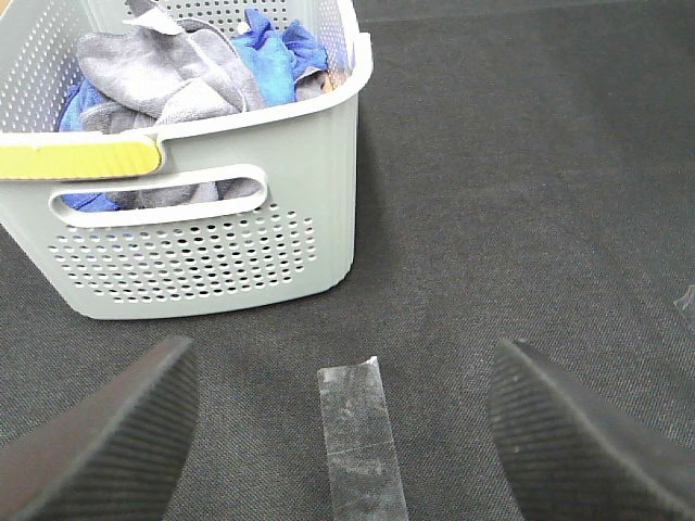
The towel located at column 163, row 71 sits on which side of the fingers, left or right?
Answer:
Left.
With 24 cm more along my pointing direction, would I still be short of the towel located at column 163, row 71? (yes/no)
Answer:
Yes.
